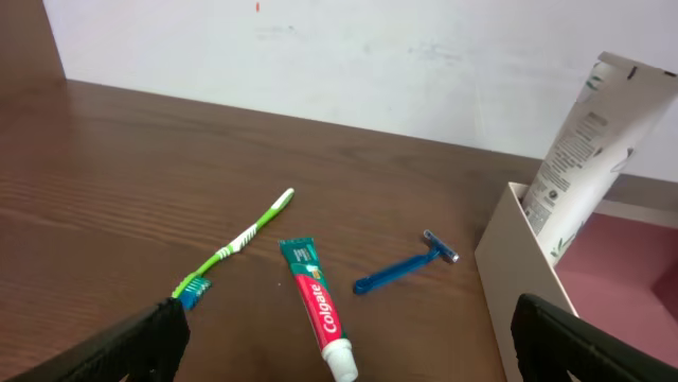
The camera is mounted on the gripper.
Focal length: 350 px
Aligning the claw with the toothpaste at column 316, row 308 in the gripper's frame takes 2 centimetres left and 12 centimetres down.
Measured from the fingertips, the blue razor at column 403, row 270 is 24 centimetres away.
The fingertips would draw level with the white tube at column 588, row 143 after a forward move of 17 centimetres.
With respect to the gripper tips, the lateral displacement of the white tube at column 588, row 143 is 18 centimetres right.
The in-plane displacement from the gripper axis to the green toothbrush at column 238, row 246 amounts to 10 centimetres left and 12 centimetres down.
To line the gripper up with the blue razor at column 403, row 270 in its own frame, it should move 6 centimetres right and 14 centimetres down.
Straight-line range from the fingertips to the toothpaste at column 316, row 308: 18 centimetres.
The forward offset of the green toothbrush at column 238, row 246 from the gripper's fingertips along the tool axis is 20 centimetres.
